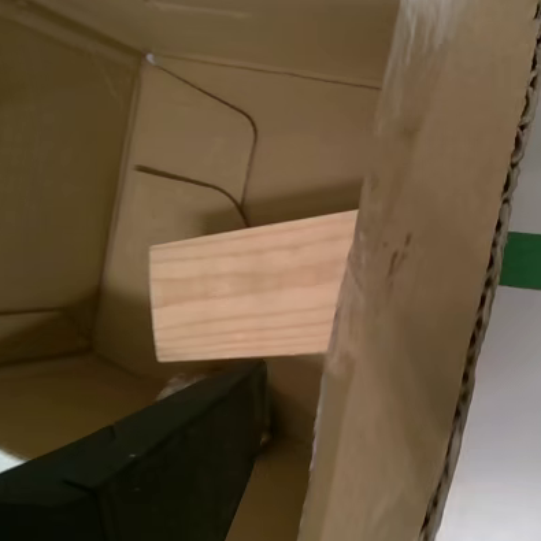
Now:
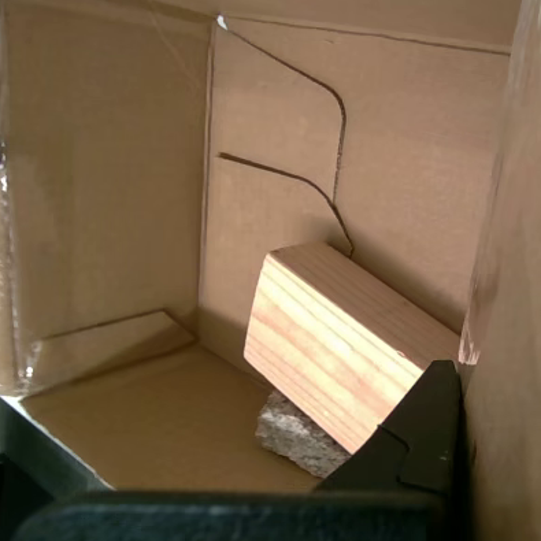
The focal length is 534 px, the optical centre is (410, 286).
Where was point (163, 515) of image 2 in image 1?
on the gripper
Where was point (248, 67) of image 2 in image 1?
[172, 96]
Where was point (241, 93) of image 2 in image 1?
[163, 117]
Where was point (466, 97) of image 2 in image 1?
[354, 121]
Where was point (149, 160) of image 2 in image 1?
[69, 164]
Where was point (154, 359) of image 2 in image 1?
[43, 358]
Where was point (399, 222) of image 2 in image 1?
[297, 219]
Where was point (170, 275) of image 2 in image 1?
[72, 276]
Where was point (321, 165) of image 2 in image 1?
[232, 175]
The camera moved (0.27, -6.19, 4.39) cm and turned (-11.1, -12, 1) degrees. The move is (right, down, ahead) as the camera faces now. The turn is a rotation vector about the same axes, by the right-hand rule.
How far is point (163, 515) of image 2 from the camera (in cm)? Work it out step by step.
Same point in image 1: it moves with the camera, so can't triangulate
Depth by eye ≈ 3.5 cm
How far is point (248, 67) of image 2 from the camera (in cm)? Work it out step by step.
Same point in image 1: (172, 96)
Lens distortion: small
Without the rotation = (172, 96) rotated by (11.1, 12, -1) degrees = (278, -9)
Parallax in y = -9 − 67 = -76 px
Pixels from centre = -9 − 286 = -295 px
Depth = (focal length × move down − pixels from centre × move ahead) ÷ parallax = (534 × (-6.19) − (-295) × 4.39) ÷ (-76) = (-3305.46 − (-1295.05)) ÷ (-76) = -2010.41 ÷ (-76) = 26.5 cm
